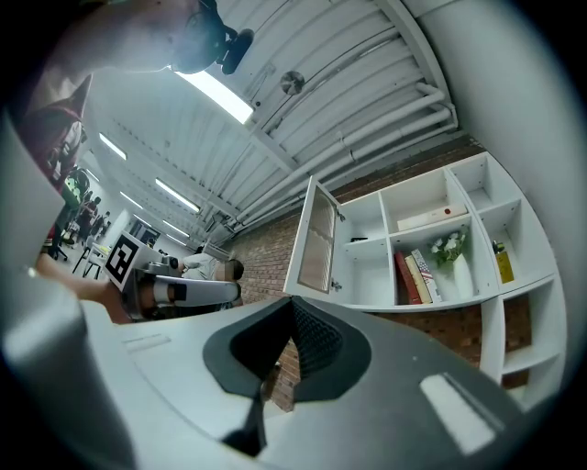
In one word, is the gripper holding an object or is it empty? empty
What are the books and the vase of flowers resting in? a white wall cabinet
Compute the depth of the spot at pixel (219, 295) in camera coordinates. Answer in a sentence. In this image, the depth of the spot at pixel (219, 295) is roughly 0.14 m.
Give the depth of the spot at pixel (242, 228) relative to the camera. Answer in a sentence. From the look of it, the spot at pixel (242, 228) is 2.85 m from the camera.
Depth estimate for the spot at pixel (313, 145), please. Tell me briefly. The spot at pixel (313, 145) sits 1.53 m from the camera.
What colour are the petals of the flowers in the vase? white
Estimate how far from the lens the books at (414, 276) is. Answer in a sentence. Seen from the camera, the books at (414, 276) lie at a depth of 0.47 m.
